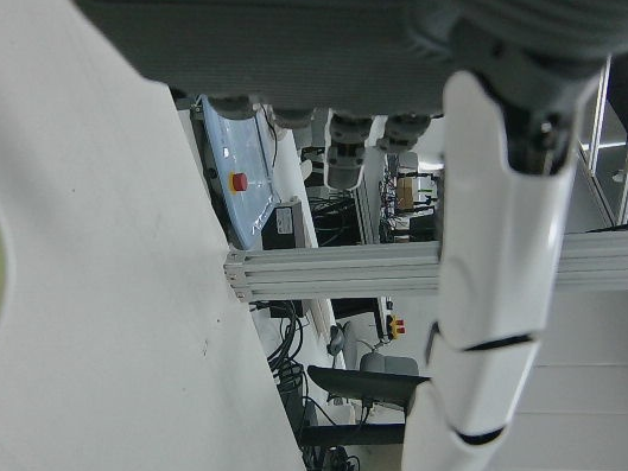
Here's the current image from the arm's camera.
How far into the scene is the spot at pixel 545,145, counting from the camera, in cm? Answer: Somewhere near 10.9 centimeters.
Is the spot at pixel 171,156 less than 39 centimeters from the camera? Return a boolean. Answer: False
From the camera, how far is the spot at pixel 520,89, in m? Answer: I'd say 0.096 meters.
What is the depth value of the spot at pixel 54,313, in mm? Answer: 407 millimeters from the camera.
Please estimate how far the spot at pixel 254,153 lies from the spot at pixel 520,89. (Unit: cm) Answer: roughly 87.5 centimeters
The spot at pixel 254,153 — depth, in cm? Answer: The spot at pixel 254,153 sits about 95.2 centimeters away.
